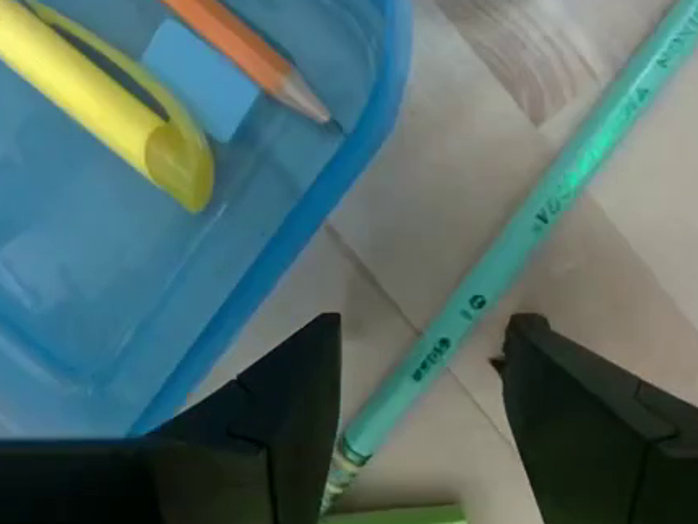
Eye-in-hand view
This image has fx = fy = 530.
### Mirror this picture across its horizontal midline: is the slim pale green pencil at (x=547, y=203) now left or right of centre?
Right

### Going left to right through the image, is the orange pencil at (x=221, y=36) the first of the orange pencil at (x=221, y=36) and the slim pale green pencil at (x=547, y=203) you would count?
Yes

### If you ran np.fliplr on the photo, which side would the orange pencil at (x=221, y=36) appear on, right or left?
Right

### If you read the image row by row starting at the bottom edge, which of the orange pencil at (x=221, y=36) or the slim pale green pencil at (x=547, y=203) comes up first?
The slim pale green pencil

